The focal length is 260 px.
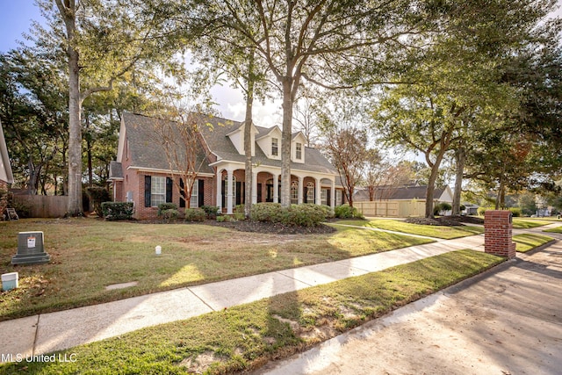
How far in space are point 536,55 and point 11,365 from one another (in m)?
17.1

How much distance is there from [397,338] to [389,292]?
4.03 feet

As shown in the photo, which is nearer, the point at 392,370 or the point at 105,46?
the point at 392,370

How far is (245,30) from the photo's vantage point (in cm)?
1005

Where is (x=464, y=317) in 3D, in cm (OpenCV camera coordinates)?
(248, 176, 349)

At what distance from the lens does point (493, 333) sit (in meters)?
3.06

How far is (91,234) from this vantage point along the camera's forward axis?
8.37 m

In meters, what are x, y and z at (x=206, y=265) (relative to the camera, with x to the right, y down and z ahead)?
(-1.48, 1.56, 5.12)

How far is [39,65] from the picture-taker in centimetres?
1992

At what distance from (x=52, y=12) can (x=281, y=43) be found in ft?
49.8

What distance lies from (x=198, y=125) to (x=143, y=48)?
4994 millimetres

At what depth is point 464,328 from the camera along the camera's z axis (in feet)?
10.4

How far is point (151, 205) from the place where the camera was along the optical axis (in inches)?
575

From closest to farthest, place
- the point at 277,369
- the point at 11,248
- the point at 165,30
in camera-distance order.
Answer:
the point at 277,369 < the point at 11,248 < the point at 165,30

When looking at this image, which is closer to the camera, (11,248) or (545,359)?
(545,359)

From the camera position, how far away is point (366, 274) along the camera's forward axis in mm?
5012

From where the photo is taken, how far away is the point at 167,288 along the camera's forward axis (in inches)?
154

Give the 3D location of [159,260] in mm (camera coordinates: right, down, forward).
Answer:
(-2549, 1528, 5395)

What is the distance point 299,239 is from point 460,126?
13472mm

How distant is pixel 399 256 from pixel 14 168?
3599 centimetres

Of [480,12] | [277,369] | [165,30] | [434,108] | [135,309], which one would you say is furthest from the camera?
[434,108]

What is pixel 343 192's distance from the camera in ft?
80.5
